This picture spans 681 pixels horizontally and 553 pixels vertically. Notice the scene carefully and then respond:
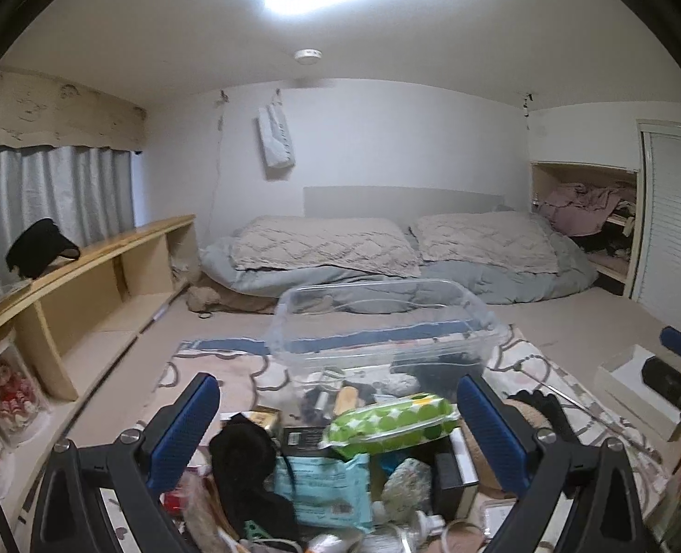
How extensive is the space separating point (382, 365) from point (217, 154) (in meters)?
1.272

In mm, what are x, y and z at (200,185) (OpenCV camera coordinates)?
(-680, -456, 1230)

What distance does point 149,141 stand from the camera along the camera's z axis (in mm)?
1102

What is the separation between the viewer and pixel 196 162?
119.0cm

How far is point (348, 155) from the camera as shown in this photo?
1293 mm

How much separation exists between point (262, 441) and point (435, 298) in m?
0.463

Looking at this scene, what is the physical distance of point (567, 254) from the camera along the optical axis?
1.020 meters

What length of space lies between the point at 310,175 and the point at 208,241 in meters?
0.598

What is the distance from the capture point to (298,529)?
0.764ft

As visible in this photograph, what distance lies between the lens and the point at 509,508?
0.247 m

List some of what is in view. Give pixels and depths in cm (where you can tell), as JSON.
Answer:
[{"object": "clear plastic bin", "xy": [385, 324]}, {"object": "green dotted wipes pack", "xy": [392, 424], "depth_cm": 31.0}]

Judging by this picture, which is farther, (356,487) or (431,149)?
(431,149)

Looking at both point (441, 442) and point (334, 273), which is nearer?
point (441, 442)

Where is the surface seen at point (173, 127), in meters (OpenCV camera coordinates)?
(-0.824, -0.766, 1.107)

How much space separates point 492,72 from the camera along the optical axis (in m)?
0.899

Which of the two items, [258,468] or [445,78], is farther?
[445,78]

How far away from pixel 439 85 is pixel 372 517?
5.489 ft

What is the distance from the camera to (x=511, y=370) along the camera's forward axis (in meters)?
0.576
